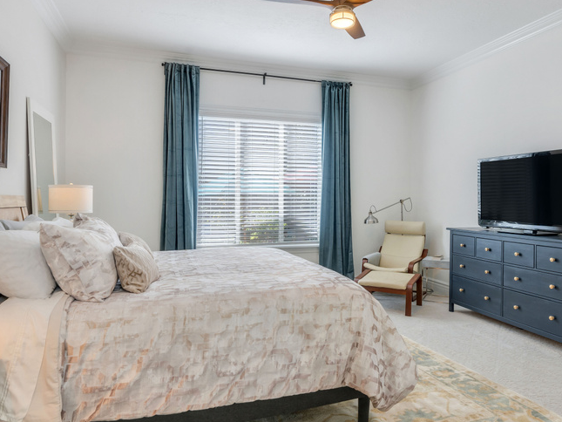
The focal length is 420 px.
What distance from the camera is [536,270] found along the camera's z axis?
3.34 m

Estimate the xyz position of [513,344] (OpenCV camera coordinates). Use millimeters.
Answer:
(1916, 1099, 3362)

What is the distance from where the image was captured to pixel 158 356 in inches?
69.8

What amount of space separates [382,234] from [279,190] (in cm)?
159

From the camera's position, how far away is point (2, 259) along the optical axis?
1.77 m

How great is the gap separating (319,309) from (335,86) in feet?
13.0

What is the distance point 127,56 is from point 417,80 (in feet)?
12.1

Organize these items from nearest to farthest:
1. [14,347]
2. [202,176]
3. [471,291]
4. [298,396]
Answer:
[14,347] → [298,396] → [471,291] → [202,176]

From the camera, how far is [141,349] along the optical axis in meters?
1.75

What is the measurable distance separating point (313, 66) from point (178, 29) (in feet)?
5.88

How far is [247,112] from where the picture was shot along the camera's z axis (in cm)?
512

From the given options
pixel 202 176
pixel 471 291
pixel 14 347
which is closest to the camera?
pixel 14 347

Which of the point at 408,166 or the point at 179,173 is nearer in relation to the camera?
the point at 179,173

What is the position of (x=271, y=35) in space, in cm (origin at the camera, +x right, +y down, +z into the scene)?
(-9, -176, 420)

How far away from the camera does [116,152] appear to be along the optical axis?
4679 millimetres

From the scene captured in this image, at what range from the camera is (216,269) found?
2576 millimetres

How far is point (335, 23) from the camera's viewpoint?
2.90 metres

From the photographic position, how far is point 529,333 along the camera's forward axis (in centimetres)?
364

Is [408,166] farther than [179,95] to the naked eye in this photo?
Yes

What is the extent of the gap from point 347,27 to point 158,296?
7.29ft

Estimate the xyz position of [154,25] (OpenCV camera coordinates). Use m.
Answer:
(-1.20, -1.76, 4.04)

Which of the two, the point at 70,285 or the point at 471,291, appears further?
the point at 471,291

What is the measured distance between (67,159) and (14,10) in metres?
1.81
